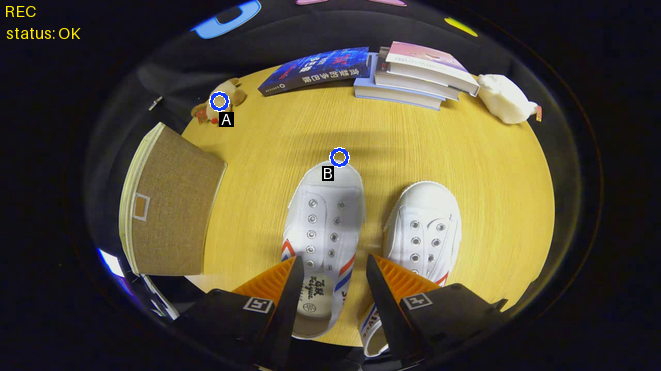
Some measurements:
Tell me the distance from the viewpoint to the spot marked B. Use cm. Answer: 23.6 cm
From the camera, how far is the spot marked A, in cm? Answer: 31.8 cm
